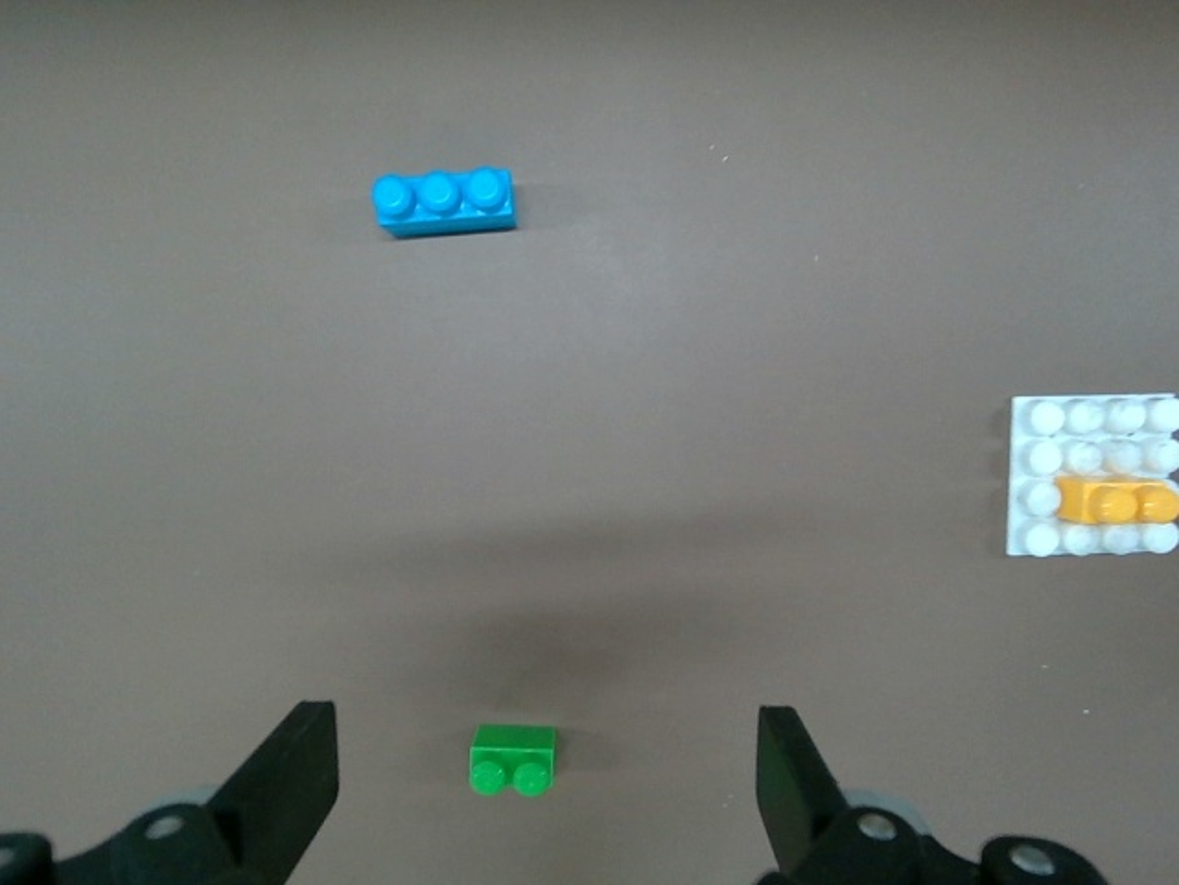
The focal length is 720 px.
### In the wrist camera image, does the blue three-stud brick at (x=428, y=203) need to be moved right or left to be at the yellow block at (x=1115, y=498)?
right

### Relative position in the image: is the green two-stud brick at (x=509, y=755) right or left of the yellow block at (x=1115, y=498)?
left

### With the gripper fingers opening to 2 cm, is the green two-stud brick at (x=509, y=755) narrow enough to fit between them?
nope

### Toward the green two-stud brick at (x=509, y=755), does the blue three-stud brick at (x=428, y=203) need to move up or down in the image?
down

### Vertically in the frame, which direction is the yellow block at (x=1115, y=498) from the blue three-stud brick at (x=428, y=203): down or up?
down

